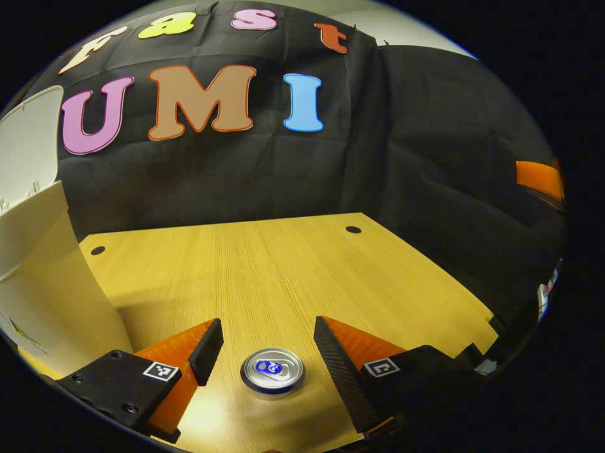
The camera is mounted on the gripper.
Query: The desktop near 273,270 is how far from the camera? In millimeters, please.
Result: 395 millimeters.
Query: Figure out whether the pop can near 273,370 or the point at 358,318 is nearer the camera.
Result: The pop can near 273,370.
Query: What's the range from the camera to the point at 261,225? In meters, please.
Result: 0.589 meters.
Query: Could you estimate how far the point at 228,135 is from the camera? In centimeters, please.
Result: 53.3 centimeters.
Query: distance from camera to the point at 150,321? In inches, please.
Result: 8.4 inches.
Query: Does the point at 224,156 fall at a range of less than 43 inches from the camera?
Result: Yep.
